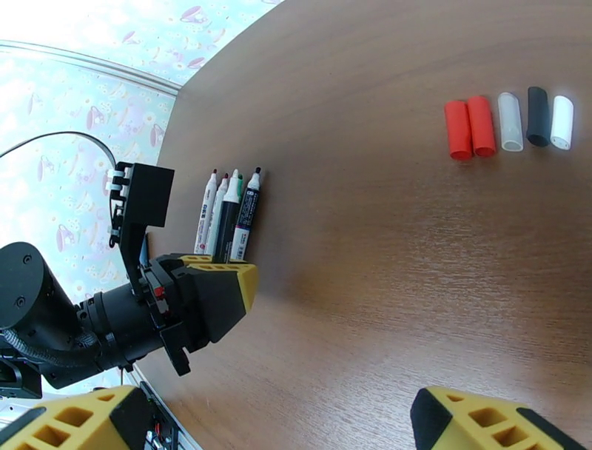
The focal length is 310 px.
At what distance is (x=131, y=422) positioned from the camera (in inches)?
2.95

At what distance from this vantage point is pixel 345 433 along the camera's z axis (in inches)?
7.99

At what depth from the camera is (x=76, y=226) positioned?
640 mm

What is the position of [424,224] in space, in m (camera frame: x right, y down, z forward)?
(0.089, -0.015, 0.190)

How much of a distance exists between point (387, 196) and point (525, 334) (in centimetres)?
13.6

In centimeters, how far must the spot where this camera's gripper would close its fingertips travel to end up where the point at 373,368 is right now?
12.8

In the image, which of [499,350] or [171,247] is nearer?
[499,350]

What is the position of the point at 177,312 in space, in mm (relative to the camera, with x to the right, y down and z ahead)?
(-78, 46, 207)

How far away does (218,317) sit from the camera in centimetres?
22.6

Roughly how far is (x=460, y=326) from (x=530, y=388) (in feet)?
0.207

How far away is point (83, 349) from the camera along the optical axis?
0.174 metres

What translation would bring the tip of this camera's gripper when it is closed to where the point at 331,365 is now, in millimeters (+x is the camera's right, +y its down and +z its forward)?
(31, 42, 137)

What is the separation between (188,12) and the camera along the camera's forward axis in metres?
0.466

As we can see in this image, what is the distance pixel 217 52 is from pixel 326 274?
63.4cm

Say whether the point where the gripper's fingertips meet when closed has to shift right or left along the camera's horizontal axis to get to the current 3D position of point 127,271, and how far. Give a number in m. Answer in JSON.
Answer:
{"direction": "left", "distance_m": 0.115}

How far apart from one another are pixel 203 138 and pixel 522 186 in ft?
1.584

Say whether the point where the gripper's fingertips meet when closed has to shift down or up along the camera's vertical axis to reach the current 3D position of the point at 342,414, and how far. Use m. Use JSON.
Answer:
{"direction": "down", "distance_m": 0.078}

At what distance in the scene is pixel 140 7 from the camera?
0.431 meters

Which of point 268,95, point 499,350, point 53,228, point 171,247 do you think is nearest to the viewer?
point 499,350

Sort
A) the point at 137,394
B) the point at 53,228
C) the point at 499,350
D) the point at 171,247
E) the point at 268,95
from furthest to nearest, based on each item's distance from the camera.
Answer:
the point at 53,228 → the point at 171,247 → the point at 268,95 → the point at 499,350 → the point at 137,394

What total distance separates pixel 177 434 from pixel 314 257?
384mm

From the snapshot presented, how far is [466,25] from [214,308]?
0.308 meters

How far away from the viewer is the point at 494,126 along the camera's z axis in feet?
0.505

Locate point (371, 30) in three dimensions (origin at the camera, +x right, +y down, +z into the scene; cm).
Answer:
(8.4, -21.8, 24.6)

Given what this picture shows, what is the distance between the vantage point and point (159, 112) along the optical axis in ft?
2.486

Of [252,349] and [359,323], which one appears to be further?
[252,349]

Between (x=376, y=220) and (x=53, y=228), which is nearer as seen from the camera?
(x=376, y=220)
